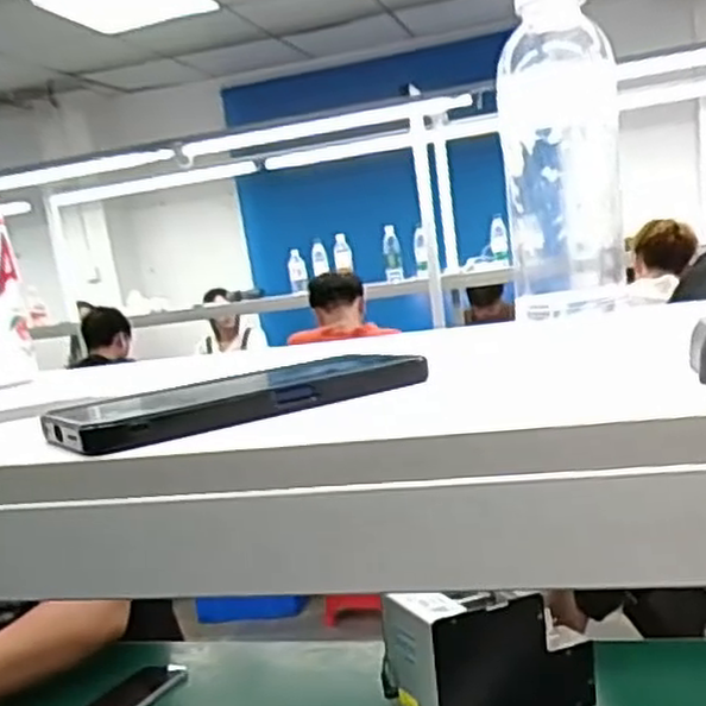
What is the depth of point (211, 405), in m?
0.37
